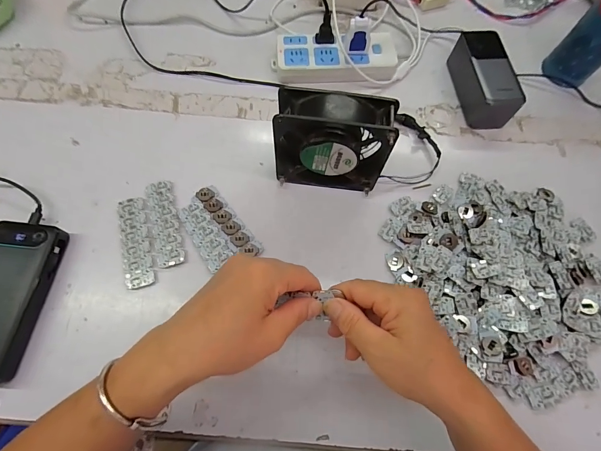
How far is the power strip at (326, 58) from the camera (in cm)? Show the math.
Endpoints: (272, 60), (397, 58)
True span ≈ 18.0 cm
Apparent span = √((397 − 272)² + (60 − 58)²) = 125 px
Focal length ≈ 320 px
Distance = focal length × true span / apparent span = 320 × 18.0 / 125 = 46.1 cm
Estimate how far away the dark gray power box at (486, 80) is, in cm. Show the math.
Endpoints: (465, 31), (499, 128)
True span ≈ 14.0 cm
Apparent span = √((499 − 465)² + (128 − 31)²) = 103 px
Distance = focal length × true span / apparent span = 320 × 14.0 / 103 = 43.5 cm
